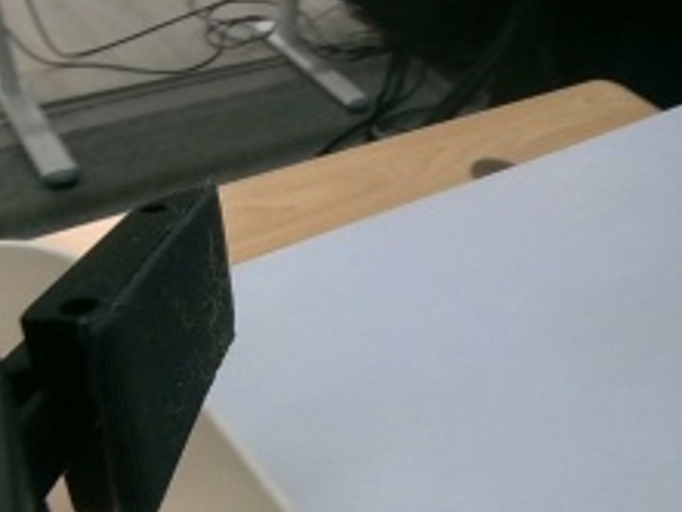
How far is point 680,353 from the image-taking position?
1.281 ft

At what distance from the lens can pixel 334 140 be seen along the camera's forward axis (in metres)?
1.751

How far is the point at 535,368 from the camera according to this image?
36.9cm

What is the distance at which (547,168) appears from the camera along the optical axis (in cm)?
53.2

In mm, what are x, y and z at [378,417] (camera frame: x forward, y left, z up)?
(336, -20, -82)

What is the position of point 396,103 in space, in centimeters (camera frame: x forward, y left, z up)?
(192.4, -16.5, 43.5)

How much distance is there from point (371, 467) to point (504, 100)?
1.516 meters

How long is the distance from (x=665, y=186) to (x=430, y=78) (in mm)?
1616

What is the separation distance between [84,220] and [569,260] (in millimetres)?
1183

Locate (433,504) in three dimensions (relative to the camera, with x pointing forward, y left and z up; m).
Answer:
(0.303, -0.043, -0.116)

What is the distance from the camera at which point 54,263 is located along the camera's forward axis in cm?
19.7

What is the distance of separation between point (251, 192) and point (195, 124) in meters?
1.298

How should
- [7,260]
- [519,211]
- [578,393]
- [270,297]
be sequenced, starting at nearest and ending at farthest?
1. [7,260]
2. [578,393]
3. [270,297]
4. [519,211]

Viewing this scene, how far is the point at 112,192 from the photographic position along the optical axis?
1496 millimetres

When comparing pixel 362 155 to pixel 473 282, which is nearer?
pixel 473 282

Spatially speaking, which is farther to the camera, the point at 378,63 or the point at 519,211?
the point at 378,63

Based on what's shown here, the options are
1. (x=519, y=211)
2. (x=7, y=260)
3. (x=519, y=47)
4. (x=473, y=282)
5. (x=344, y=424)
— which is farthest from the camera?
(x=519, y=47)

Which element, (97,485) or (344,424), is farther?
(344,424)

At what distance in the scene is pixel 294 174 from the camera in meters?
0.526

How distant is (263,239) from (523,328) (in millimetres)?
185

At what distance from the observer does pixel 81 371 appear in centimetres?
7.0

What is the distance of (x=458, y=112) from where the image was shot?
5.657ft

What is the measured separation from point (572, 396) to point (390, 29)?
2.063m
